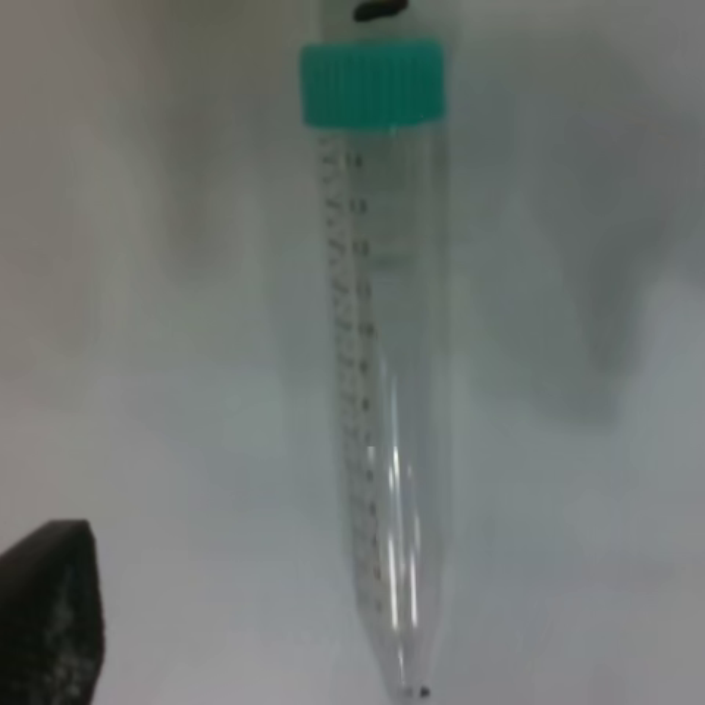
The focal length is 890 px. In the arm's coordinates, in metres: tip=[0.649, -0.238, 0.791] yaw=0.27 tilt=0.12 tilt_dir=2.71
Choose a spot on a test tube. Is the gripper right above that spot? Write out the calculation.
Test tube: pixel (379, 382)
Spot straight below the gripper: (409, 423)
Offset right in the image ≈ -0.006 m
Offset up in the image ≈ 0.008 m
Image right, in the arm's axes = (cos(yaw), sin(yaw)) = (cos(0.27), sin(0.27)) = (0.964, 0.267)
Image up, in the arm's axes = (-sin(yaw), cos(yaw)) = (-0.267, 0.964)
Move = offset right · image right + offset up · image up = -0.006 · (0.964, 0.267) + 0.008 · (-0.267, 0.964) = (-0.008, 0.006) m
Target = tip + move = (0.649, -0.238) + (-0.008, 0.006) = (0.641, -0.232) m
Length of the move = √((-0.008)² + 0.006²) = 0.010 m
Lined up (within 0.02 m)? 0.010 < 0.02, so yes
